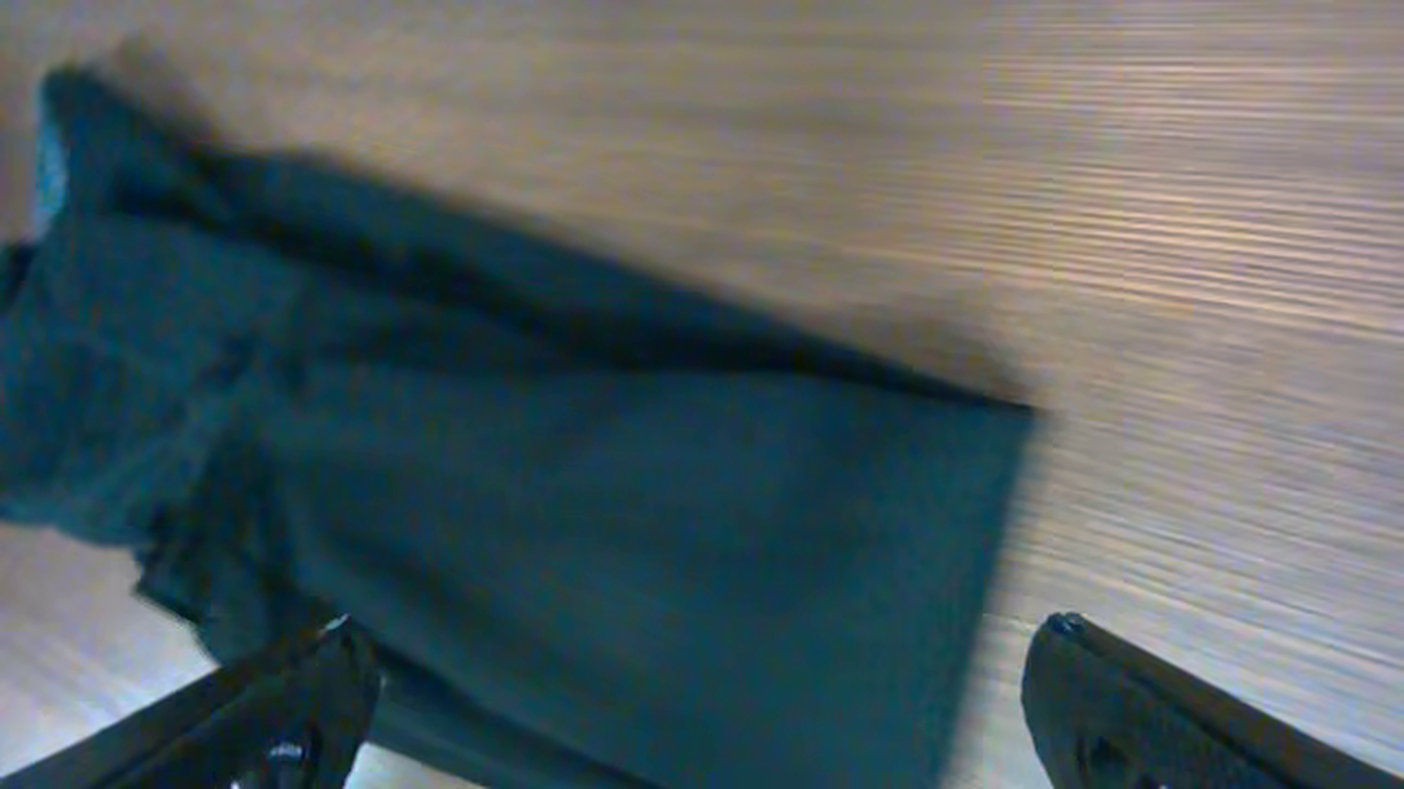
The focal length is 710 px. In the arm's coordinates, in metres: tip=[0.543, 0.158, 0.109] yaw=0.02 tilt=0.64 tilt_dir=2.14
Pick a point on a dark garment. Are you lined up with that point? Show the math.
Dark garment: pixel (641, 511)
Going straight down, the gripper lands at: (842, 558)
Offset right in the picture ~ -0.061 m
Offset up in the picture ~ 0.011 m
Picture right, in the arm's axes = (cos(yaw), sin(yaw)) = (cos(0.02), sin(0.02)) = (1.000, 0.020)
Picture up, in the arm's axes = (-sin(yaw), cos(yaw)) = (-0.020, 1.000)
Move = offset right * picture right + offset up * picture up = -0.061 * (1.000, 0.020) + 0.011 * (-0.020, 1.000) = (-0.061, 0.010) m
New position = tip + move = (0.543, 0.158) + (-0.061, 0.010) = (0.482, 0.168) m
Length of the move = sqrt((-0.061)**2 + 0.010**2) = 0.062 m
Lined up (within 0.02 m)? 0.062 >= 0.02, so no
